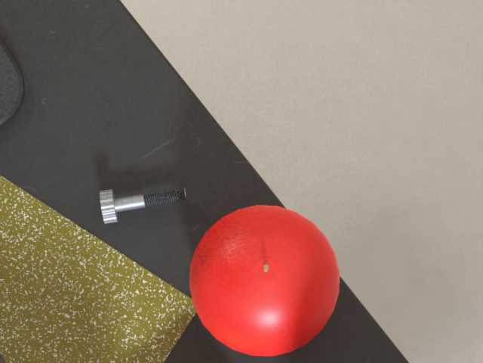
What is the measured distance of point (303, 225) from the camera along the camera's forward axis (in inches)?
25.06

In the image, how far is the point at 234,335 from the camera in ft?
2.063

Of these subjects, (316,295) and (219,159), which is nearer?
(316,295)

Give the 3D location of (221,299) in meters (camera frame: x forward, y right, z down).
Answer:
(0.622, -0.010, 0.061)

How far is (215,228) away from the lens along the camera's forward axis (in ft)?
2.112

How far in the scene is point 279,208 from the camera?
64.7cm

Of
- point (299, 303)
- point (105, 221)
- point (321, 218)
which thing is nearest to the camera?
point (299, 303)

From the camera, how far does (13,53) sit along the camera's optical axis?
28.47 inches

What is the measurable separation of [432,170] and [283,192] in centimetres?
19.9

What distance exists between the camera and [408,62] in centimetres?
161.6

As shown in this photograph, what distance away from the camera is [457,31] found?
1.626 meters

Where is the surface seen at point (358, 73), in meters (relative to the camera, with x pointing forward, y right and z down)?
(1.612, 0.158, -0.145)

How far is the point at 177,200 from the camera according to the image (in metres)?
0.692

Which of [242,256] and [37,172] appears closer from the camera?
[242,256]

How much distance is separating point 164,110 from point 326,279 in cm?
15.6

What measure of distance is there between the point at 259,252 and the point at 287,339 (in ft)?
0.163

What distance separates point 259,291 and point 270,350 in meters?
0.038
